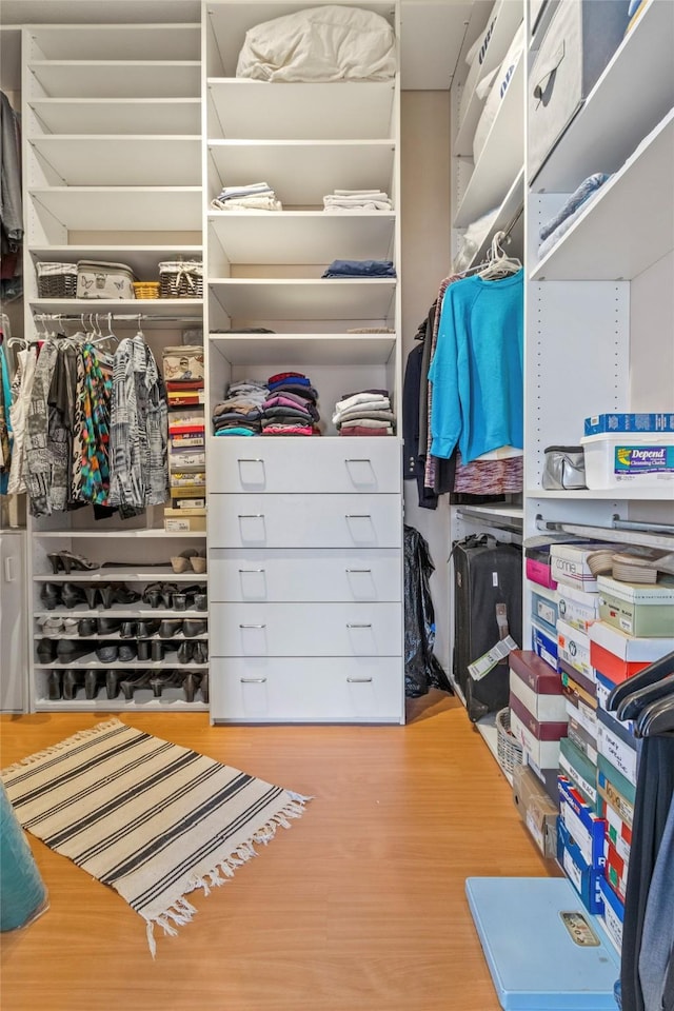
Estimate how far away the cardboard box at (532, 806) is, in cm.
119.9
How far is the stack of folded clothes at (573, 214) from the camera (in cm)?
115.9
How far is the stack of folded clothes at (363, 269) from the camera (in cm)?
193.0
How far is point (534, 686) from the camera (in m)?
1.187
